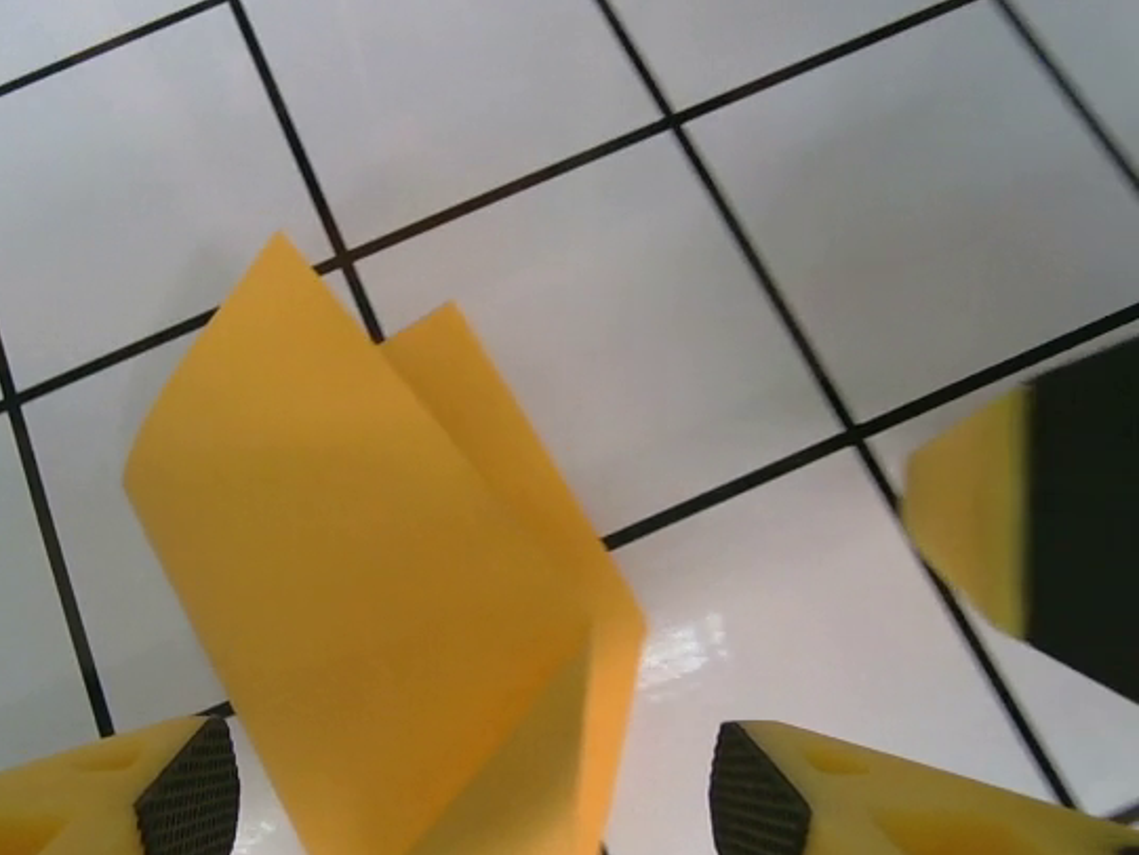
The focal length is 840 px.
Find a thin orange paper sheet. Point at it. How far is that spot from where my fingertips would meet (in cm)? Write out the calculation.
Where the fingertips would meet: pixel (473, 758), depth ≈ 9.4 cm
Thin orange paper sheet: pixel (415, 618), depth ≈ 19.3 cm
Forward = object depth − fingertip depth = 19.3 − 9.4 = 9.9 cm
Right of the fingertips ≈ -1.2 cm
Down from the fingertips ≈ 0.3 cm
Total distance = √(forward² + right² + down²) = √(9.9² + (-1.2)² + 0.3²) = 10.0 cm
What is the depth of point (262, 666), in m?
0.202
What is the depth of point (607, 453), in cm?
21.1
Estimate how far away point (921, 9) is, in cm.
23.6
